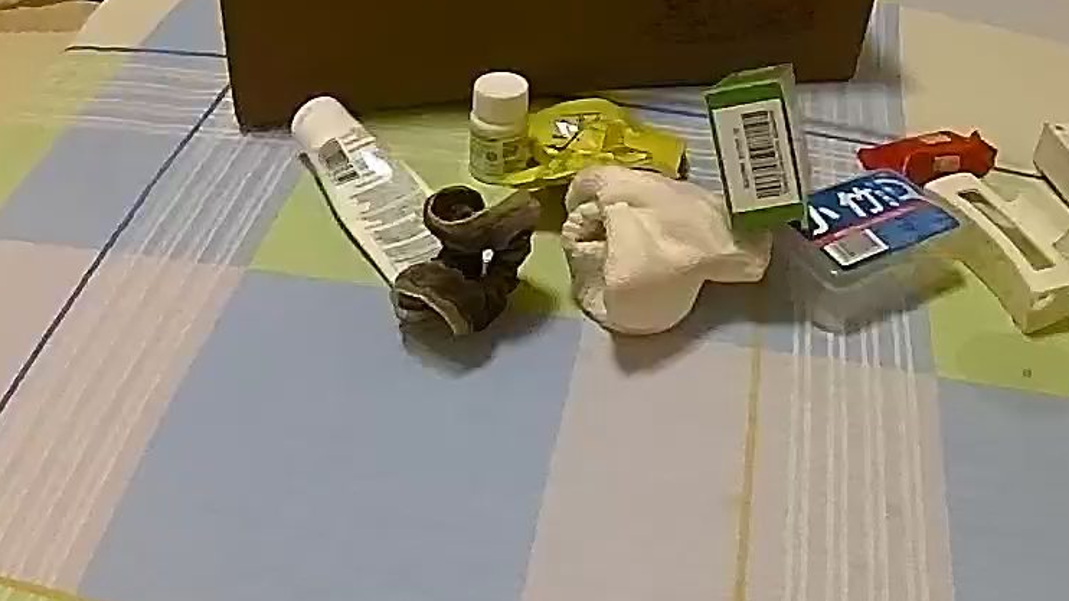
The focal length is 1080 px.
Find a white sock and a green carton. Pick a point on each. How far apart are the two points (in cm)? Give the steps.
White sock: pixel (656, 250), depth ≈ 39.6 cm
Green carton: pixel (752, 144), depth ≈ 39.7 cm
Offset across the image ≈ 5.6 cm
Depth offset = 39.7 - 39.6 = 0.1 cm
Distance = √(offset across the image² + depth offset²) = √(5.6² + 0.1²) = 5.6 cm
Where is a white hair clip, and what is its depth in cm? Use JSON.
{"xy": [1014, 250], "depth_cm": 46.0}
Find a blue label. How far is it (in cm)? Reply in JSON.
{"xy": [873, 250], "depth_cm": 43.9}
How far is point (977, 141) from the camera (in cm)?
52.4
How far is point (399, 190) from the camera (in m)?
0.45
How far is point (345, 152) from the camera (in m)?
0.46
